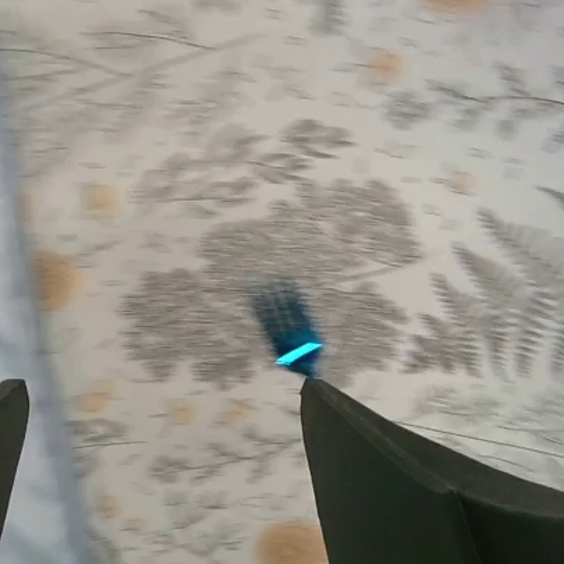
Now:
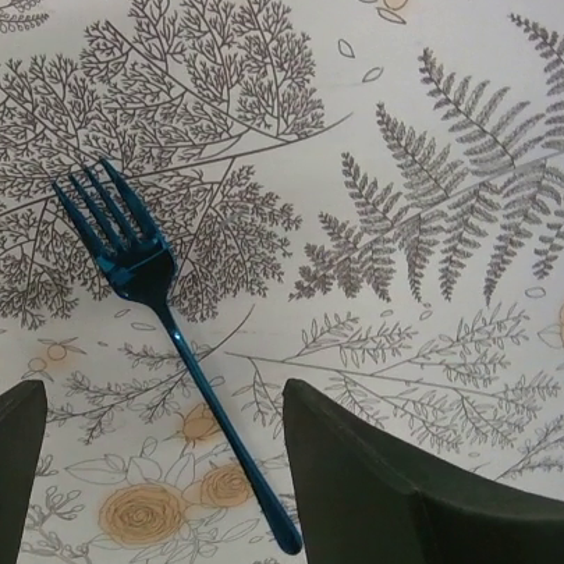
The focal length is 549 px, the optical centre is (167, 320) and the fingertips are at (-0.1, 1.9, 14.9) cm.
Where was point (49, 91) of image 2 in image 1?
[246, 238]
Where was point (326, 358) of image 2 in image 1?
[433, 421]
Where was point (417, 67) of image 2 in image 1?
[478, 219]
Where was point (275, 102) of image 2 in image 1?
[387, 242]
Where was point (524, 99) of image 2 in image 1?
[555, 235]
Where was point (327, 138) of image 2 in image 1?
[422, 264]
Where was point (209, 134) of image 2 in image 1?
[345, 262]
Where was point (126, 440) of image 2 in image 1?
[281, 482]
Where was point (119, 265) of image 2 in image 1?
[285, 346]
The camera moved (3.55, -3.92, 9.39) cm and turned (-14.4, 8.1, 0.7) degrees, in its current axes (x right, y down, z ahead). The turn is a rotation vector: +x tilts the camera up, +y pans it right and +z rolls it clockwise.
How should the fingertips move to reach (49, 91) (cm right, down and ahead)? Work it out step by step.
In image 1: (246, 238)
Lens distortion: small
With the camera's turn undone = (246, 238) rotated by (14.4, -8.1, -0.7) degrees = (168, 89)
Shift in x = 168 - 49 = 119 px
Pixels from centre = 168 - 167 = 1 px
Depth = (focal length * move right - pixels from centre * move ahead) / shift = (549 * 3.55 - 1 * 9.39) / 119 = (1948.95 - 9.39) / 119 = 1939.56 / 119 = 16.3 cm
Right of the camera = (x - centre x) * depth / focal length = (49 - 167) * 16.3 / 549 = -3.5 cm
Down from the camera = (y - centre y) * depth / focal length = (91 - 320) * 16.3 / 549 = -6.8 cm
Offset = (right, down, depth) - fingertips = (-3.5, -6.8, 16.3) - (-0.1, 1.9, 14.9) = (-3.4, -8.7, 1.4) cm
Between the fingers? no
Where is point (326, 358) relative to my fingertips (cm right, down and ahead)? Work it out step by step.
In image 1: (433, 421)
Lens distortion: small
With the camera's turn undone = (433, 421) rotated by (14.4, -8.1, -0.7) degrees = (340, 277)
Shift in y = 277 - 358 = -81 px
Pixels from centre = 277 - 320 = -43 px
Depth = (focal length * move down - pixels from centre * move ahead) / shift = (549 * (-3.92) - (-43) * 9.39) / (-81) = (-2152.08 - (-403.77)) / (-81) = -1748.31 / (-81) = 21.6 cm
Right of the camera = (x - centre x) * depth / focal length = (326 - 167) * 21.6 / 549 = 6.3 cm
Down from the camera = (y - centre y) * depth / focal length = (358 - 320) * 21.6 / 549 = 1.5 cm
Offset = (right, down, depth) - fingertips = (6.3, 1.5, 21.6) - (-0.1, 1.9, 14.9) = (6.4, -0.4, 6.7) cm
Between the fingers? no
